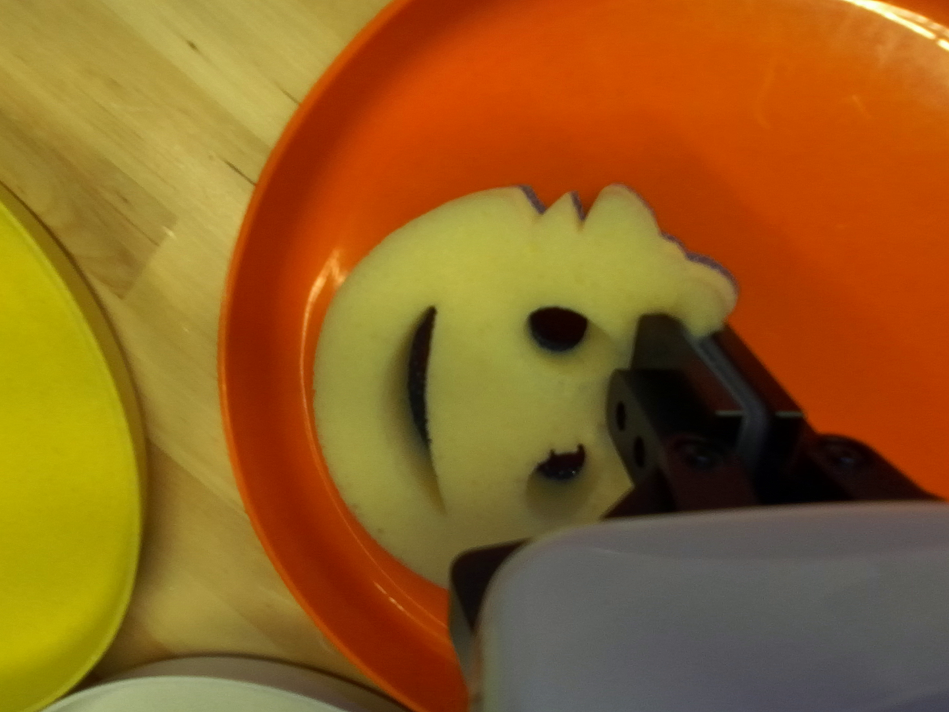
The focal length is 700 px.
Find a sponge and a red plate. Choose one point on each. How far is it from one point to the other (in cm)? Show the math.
Sponge: pixel (485, 342), depth ≈ 16.3 cm
Red plate: pixel (821, 223), depth ≈ 17.7 cm
Offset across the image ≈ 9.2 cm
Depth offset = 17.7 - 16.3 = 1.4 cm
Straight-line distance = √(offset across the image² + depth offset²) = √(9.2² + 1.4²) = 9.3 cm
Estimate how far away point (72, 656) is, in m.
0.26
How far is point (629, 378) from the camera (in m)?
0.14
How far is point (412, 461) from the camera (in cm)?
18.1
